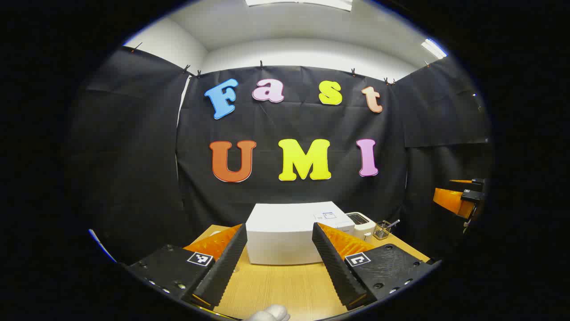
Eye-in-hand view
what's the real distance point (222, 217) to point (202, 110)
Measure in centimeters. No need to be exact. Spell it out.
Eighty-four centimetres
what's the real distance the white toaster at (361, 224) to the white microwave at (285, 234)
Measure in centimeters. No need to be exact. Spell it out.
Thirty-six centimetres
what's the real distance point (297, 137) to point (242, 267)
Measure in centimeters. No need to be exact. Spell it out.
Eighty-five centimetres
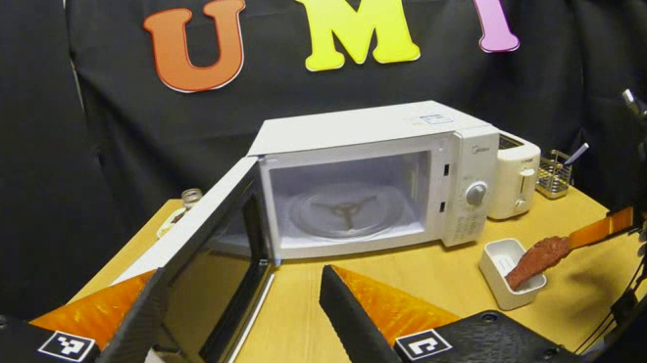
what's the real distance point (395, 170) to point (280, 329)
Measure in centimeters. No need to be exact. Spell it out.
Forty-six centimetres
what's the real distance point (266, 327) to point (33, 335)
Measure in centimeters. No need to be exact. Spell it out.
Forty centimetres
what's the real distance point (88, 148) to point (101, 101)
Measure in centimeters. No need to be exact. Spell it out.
Seventeen centimetres
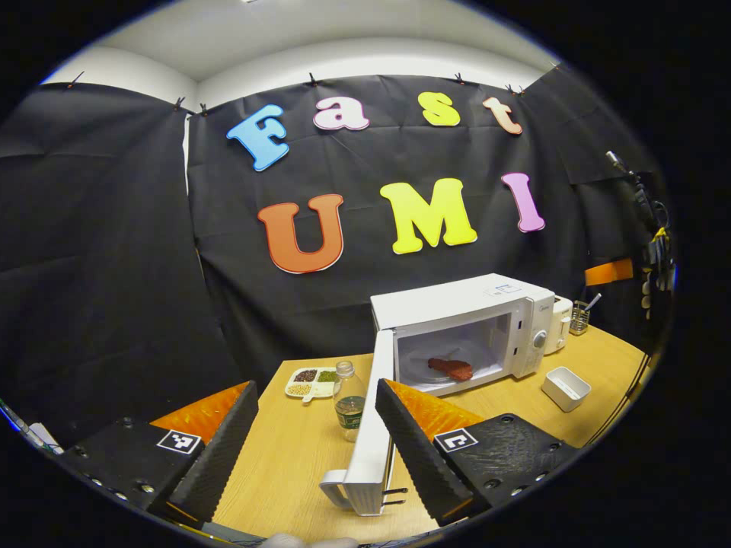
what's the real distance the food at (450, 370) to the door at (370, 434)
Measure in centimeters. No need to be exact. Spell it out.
Forty centimetres
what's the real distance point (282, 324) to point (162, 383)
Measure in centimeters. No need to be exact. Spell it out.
Forty-nine centimetres
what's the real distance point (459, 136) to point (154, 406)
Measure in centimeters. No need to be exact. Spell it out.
One hundred sixty centimetres
